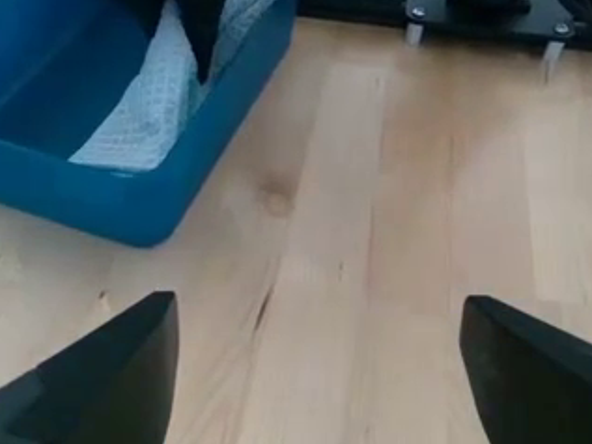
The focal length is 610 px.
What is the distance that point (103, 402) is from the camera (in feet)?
0.230

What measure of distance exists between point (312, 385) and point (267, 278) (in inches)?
2.63

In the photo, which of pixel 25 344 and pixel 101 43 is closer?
pixel 25 344

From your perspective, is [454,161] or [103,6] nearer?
[454,161]

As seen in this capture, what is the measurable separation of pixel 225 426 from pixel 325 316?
0.079 metres

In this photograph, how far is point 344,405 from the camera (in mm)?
291

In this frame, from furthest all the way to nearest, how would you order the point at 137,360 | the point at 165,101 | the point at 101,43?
the point at 101,43 → the point at 165,101 → the point at 137,360

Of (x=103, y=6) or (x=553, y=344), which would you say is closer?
(x=553, y=344)

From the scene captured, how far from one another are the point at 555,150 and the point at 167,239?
264 millimetres

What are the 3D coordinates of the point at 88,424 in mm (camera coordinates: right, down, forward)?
(-23, 23, 66)

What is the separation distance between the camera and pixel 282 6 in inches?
16.67

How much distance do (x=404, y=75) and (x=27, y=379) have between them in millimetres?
428

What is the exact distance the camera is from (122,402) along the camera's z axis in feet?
0.250

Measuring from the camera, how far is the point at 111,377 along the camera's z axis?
7.4 cm

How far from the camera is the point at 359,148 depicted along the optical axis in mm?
410

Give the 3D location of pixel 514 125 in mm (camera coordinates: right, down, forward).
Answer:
(151, -67, 433)

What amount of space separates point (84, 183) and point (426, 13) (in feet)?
0.991

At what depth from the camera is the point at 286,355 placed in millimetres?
307

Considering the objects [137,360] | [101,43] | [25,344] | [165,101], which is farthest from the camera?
[101,43]

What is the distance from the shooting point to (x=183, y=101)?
0.376 m

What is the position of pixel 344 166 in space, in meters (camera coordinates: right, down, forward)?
(0.031, -0.035, 0.397)

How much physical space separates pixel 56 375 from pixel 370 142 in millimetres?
356

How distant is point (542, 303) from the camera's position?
336 millimetres
